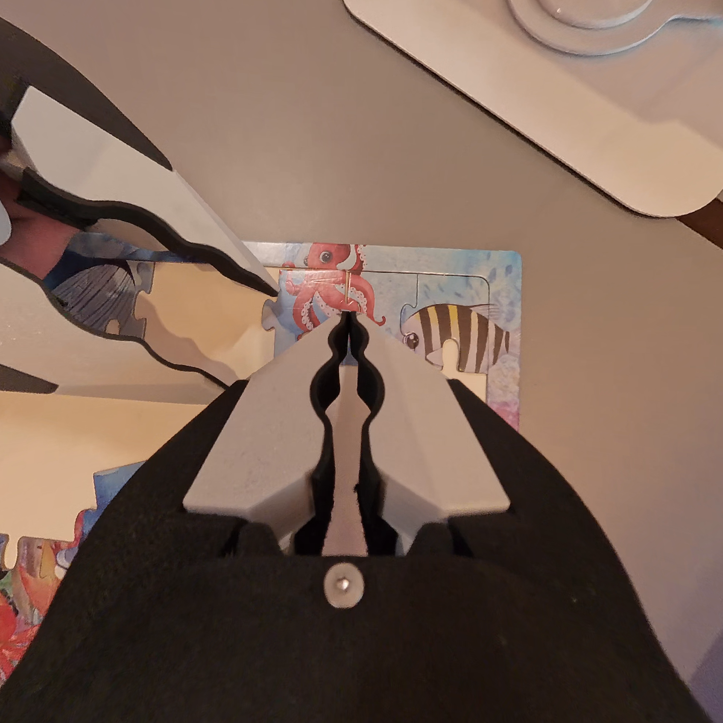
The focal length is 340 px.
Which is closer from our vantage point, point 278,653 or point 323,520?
point 278,653

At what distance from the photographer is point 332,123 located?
0.581ft

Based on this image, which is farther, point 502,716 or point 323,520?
point 323,520

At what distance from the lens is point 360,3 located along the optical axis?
0.584 feet

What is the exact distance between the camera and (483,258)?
17.0cm

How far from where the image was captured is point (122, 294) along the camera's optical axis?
172 millimetres

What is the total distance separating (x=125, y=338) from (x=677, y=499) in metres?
0.235

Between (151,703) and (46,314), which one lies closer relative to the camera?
(151,703)

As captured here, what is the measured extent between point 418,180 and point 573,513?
0.162m

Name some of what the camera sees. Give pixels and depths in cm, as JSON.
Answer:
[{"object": "bare tray", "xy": [49, 450], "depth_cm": 16.7}, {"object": "fish", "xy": [457, 333], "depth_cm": 16.7}]

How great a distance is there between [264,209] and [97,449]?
0.146m

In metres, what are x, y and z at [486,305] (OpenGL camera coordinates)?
(0.060, 0.028, -0.168)

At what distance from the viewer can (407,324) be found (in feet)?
0.551

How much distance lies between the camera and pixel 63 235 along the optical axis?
13.4 centimetres

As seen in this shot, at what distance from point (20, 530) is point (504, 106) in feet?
1.043

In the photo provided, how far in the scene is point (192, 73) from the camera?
181mm

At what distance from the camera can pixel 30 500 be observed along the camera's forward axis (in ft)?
0.542

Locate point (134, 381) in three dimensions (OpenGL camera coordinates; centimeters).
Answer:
(-7.8, -0.7, -11.6)
